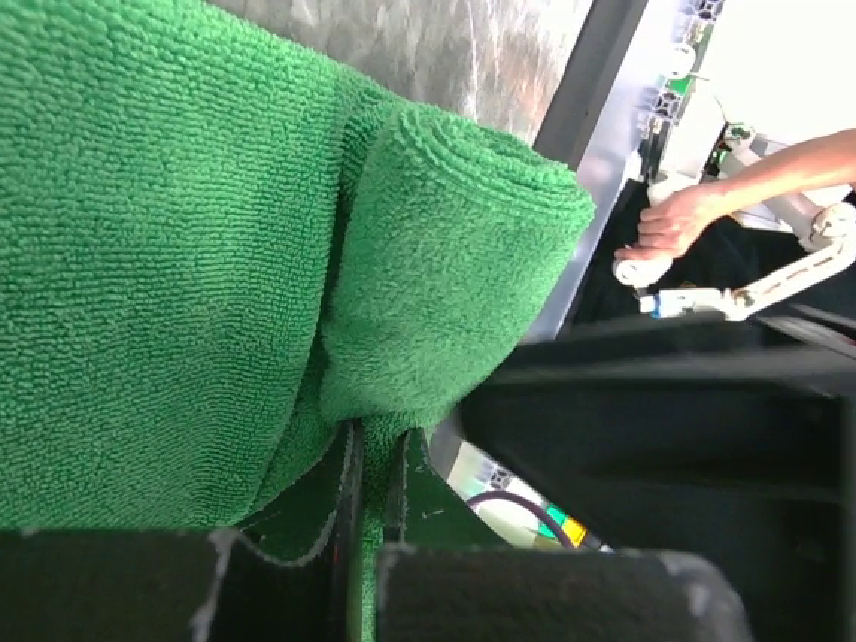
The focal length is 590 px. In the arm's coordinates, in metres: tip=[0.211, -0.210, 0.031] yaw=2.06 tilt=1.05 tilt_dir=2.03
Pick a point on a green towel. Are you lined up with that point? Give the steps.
Green towel: pixel (128, 254)
Where the gripper would land if it went straight down: (384, 431)
Error right in the picture ≈ -0.029 m
Error up in the picture ≈ 0.071 m
Picture right, in the arm's axes = (cos(yaw), sin(yaw)) = (cos(2.06), sin(2.06)) = (-0.470, 0.883)
Picture up, in the arm's axes = (-sin(yaw), cos(yaw)) = (-0.883, -0.470)
Move = error right × picture right + error up × picture up = -0.029 × (-0.470, 0.883) + 0.071 × (-0.883, -0.470) = (-0.049, -0.059) m
Goal = tip + move = (0.211, -0.210) + (-0.049, -0.059) = (0.162, -0.269) m
Distance to move = √((-0.049)² + (-0.059)²) = 0.077 m
Lined up (within 0.02 m)? 0.077 ≥ 0.02, so no
